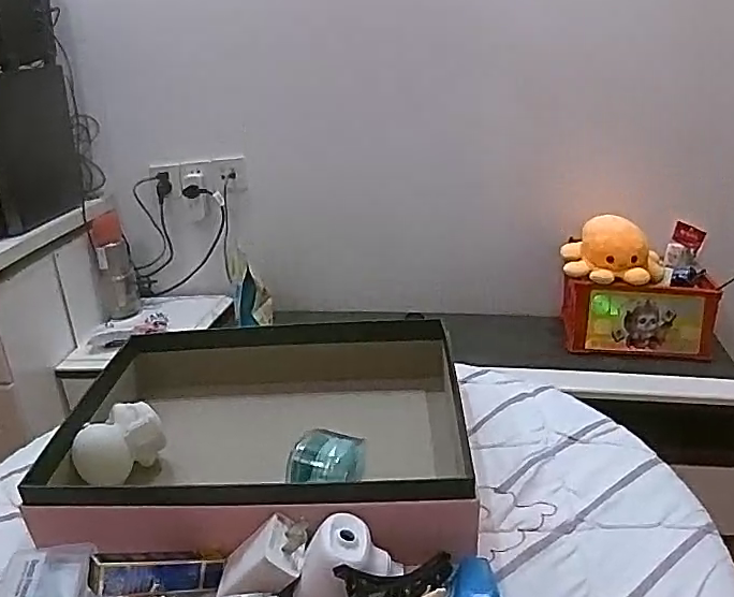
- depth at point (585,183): 1.43 m
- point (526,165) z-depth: 1.44 m
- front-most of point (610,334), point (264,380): Point (264,380)
